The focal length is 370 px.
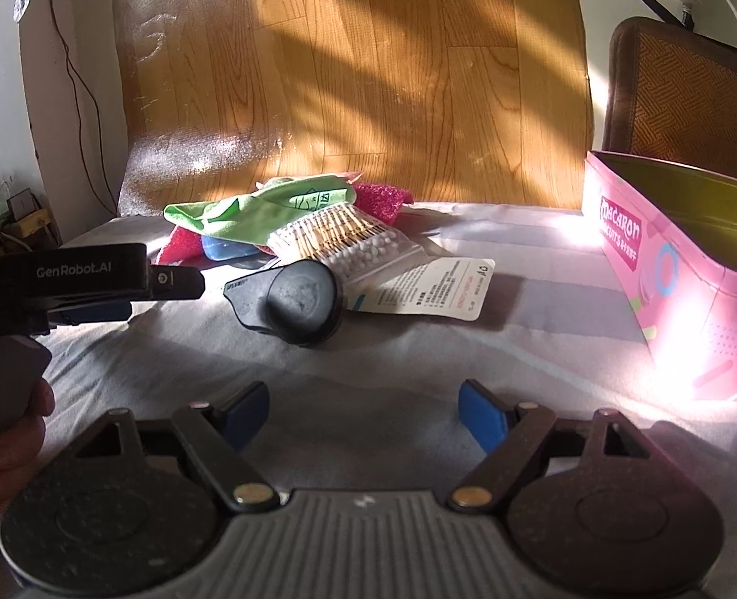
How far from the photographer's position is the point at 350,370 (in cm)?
18.6

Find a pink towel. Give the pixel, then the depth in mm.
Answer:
(380, 197), 326 mm

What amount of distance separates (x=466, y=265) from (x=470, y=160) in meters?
0.274

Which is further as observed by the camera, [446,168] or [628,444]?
[446,168]

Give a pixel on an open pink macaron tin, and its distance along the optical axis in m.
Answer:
(668, 260), 0.151 m

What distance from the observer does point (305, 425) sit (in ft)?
0.519

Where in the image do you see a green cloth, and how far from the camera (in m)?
(266, 210), 0.281 m

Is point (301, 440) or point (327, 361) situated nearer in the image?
point (301, 440)

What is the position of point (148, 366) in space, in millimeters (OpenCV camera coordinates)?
(-138, 42, 200)

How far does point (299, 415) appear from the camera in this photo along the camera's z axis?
0.164 meters

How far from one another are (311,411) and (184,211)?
0.201m

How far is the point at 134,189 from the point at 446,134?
0.553 metres

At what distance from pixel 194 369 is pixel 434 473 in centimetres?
14.5

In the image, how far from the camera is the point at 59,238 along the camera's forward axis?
21.69 inches

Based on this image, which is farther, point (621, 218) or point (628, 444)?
point (621, 218)

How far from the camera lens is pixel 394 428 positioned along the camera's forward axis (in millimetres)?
153

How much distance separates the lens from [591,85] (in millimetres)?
345

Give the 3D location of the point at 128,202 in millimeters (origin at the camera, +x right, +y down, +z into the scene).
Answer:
(-443, -180, 564)

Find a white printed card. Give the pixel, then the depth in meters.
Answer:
[435, 289], 0.215 meters

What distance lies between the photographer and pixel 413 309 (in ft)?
0.678

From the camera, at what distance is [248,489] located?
5.7cm
